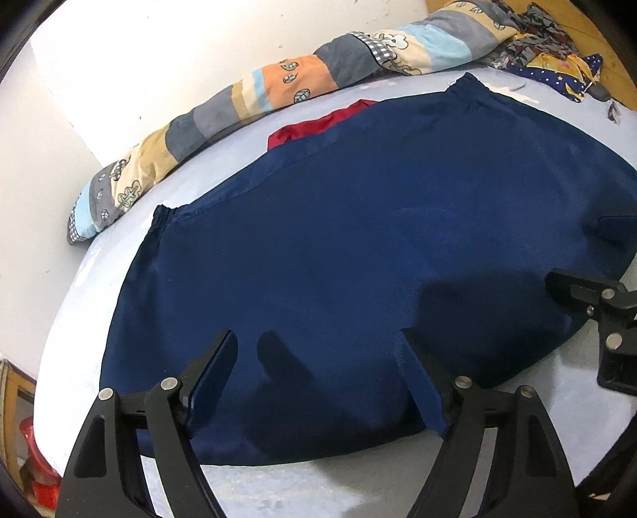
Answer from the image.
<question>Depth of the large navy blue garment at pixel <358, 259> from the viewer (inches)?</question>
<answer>Around 5.6 in</answer>
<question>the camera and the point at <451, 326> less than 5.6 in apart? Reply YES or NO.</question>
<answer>YES</answer>
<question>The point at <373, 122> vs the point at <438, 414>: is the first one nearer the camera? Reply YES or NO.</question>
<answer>NO</answer>
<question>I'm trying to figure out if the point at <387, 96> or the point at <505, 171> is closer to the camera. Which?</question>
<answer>The point at <505, 171></answer>
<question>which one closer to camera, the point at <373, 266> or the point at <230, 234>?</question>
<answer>The point at <373, 266></answer>
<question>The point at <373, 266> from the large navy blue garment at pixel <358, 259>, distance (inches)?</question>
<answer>Around 0.4 in</answer>
